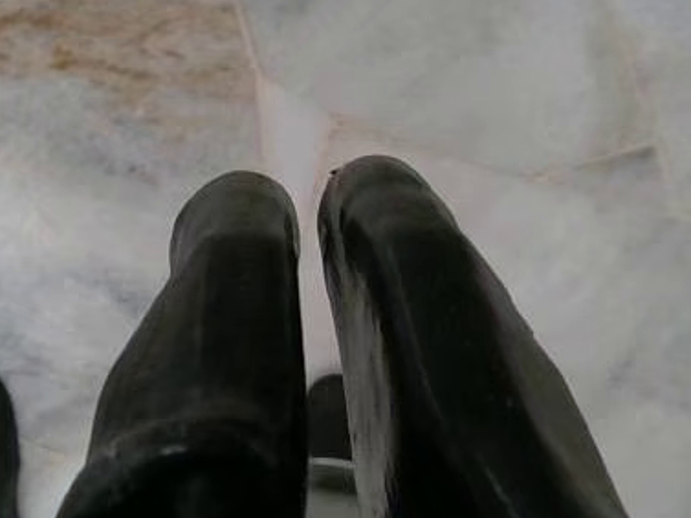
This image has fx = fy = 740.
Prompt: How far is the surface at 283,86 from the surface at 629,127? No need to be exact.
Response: approximately 310 millimetres

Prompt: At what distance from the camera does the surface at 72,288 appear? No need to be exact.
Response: approximately 660 millimetres

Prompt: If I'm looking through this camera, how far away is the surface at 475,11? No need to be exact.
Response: approximately 682 millimetres

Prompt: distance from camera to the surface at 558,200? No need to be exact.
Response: approximately 675 millimetres

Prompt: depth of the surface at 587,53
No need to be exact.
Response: approximately 682 millimetres

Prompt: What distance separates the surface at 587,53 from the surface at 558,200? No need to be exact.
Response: approximately 135 millimetres

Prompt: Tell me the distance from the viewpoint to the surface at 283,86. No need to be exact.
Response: approximately 675 millimetres

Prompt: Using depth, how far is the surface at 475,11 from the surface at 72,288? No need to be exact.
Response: approximately 444 millimetres

